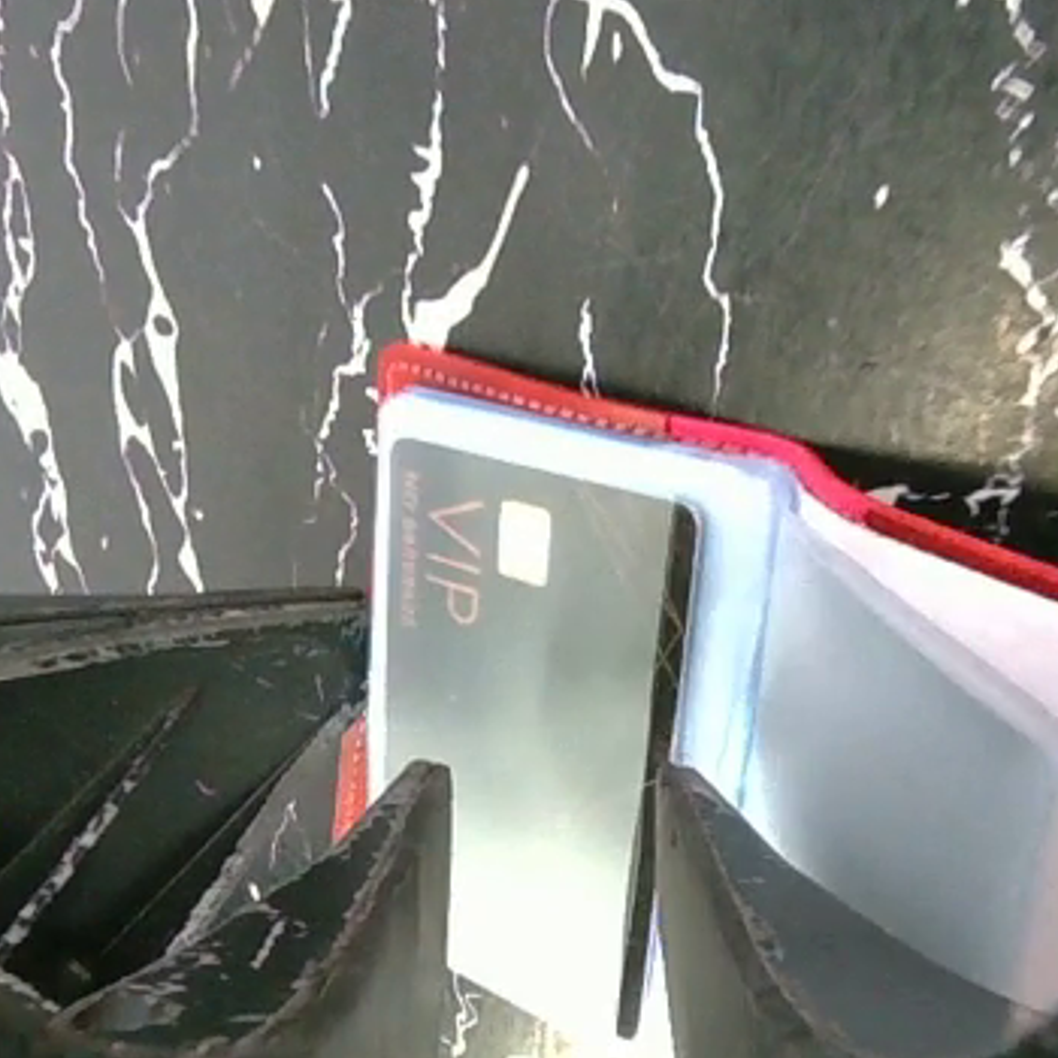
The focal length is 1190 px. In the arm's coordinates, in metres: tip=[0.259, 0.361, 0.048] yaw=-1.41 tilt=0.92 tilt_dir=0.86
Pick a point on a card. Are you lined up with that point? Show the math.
Card: pixel (530, 666)
Spot straight below the gripper: (663, 758)
Offset right in the image ~ -0.022 m
Offset up in the image ~ 0.011 m
Image right, in the arm's axes = (cos(yaw), sin(yaw)) = (cos(-1.41), sin(-1.41)) = (0.160, -0.987)
Image up, in the arm's axes = (-sin(yaw), cos(yaw)) = (0.987, 0.160)
Move = offset right * image right + offset up * image up = -0.022 * (0.160, -0.987) + 0.011 * (0.987, 0.160) = (0.007, 0.023) m
Target = tip + move = (0.259, 0.361) + (0.007, 0.023) = (0.266, 0.384) m
Length of the move = sqrt(0.007**2 + 0.023**2) = 0.024 m
Lined up (within 0.02 m)? 0.024 >= 0.02, so no
